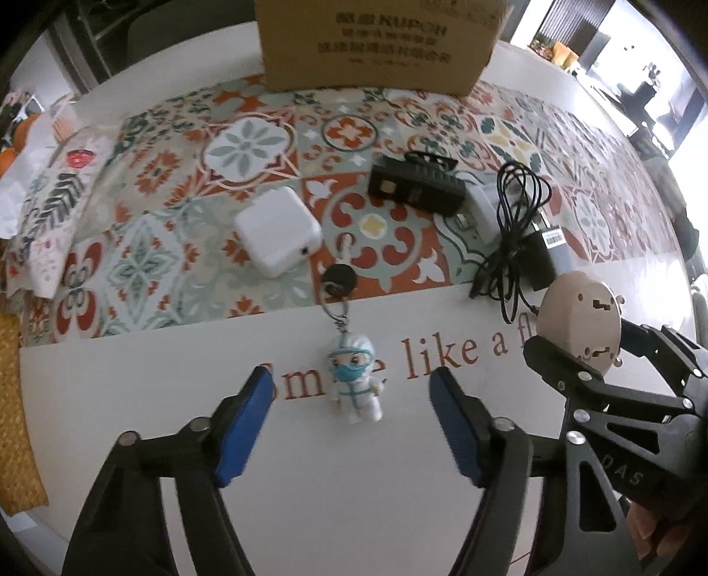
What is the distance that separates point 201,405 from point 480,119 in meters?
0.375

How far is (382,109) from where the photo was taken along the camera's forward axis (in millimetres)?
219

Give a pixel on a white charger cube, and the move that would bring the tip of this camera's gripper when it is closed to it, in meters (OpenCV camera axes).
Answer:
[279,231], offset (-0.041, -0.075, 0.019)

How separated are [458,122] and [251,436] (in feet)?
1.020

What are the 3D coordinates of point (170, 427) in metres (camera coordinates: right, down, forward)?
(-0.125, 0.087, 0.143)

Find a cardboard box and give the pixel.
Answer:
[376, 44]

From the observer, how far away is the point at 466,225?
0.616ft

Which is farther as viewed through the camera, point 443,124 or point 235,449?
point 443,124

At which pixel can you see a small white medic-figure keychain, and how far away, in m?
[356,381], 0.140 m

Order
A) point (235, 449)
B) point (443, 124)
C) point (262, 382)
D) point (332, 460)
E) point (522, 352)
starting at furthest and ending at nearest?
point (443, 124), point (522, 352), point (332, 460), point (262, 382), point (235, 449)

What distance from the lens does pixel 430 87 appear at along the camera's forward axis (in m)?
0.225

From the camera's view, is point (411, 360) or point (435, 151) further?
point (435, 151)

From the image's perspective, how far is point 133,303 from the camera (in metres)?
0.160

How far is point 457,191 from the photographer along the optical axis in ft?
0.550

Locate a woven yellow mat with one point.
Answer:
(18, 399)

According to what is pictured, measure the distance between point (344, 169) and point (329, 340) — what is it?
0.130m

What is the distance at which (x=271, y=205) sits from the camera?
0.152 m

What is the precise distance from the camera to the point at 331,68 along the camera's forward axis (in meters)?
0.195

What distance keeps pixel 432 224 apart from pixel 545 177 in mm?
177

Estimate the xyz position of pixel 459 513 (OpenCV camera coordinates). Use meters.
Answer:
(0.079, 0.155, 0.143)

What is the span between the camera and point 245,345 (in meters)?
0.161

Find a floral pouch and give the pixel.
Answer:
(53, 208)

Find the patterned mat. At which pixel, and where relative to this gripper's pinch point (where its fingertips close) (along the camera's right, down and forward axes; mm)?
[177, 177], offset (-152, -143, 55)
